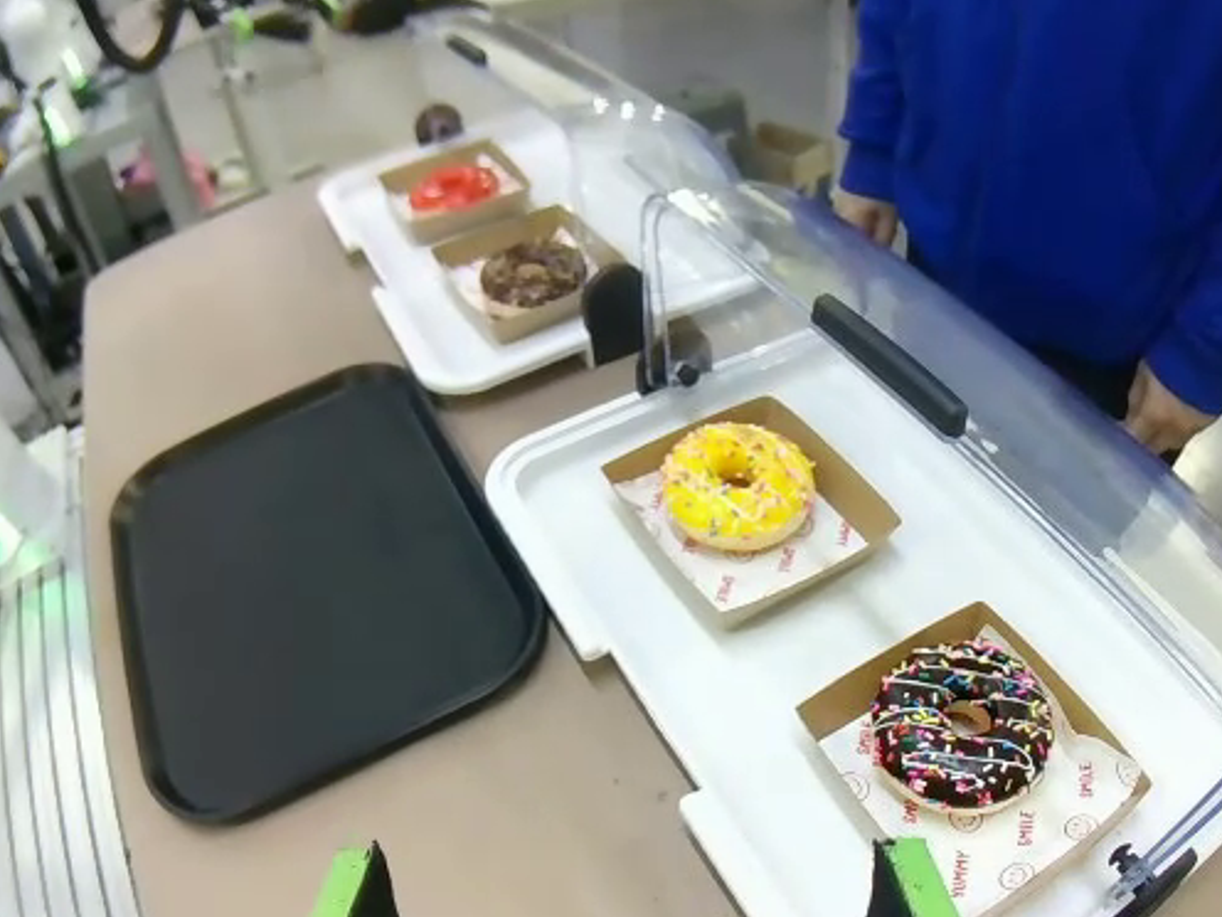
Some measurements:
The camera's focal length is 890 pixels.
Query: How much jaw opening does the yellow donut require?
Result: 89 millimetres
Query: What's the range from the camera to the yellow donut?
Result: 546 millimetres
